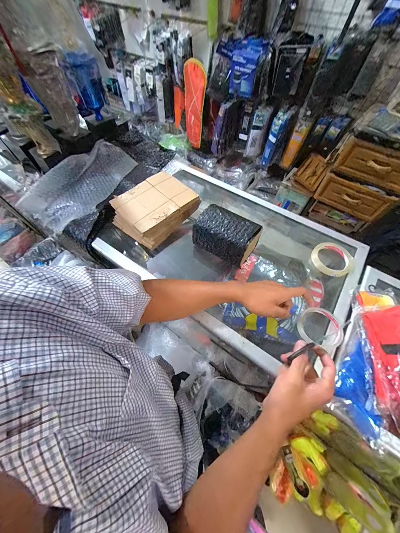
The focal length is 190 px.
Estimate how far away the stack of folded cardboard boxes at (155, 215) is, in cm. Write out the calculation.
Endpoints: (125, 234), (179, 180)
Physical size ≈ 22.0 cm
Size in pixels = sqrt((179 - 125)^2 + (234 - 180)^2) = 76 px
Distance = focal length * physical size / size in pixels = 190 * 22.0 / 76 = 55.0 cm
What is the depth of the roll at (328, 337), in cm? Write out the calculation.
Endpoints: (297, 327), (342, 327)
Physical size ≈ 10.2 cm
Size in pixels = 342 - 297 = 45 px
Distance = focal length * physical size / size in pixels = 190 * 10.2 / 45 = 43.1 cm
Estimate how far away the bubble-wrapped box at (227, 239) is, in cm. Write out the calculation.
Endpoints: (195, 220), (254, 249)
Physical size ≈ 16.3 cm
Size in pixels = sqrt((254 - 195)^2 + (249 - 220)^2) = 66 px
Distance = focal length * physical size / size in pixels = 190 * 16.3 / 66 = 46.9 cm
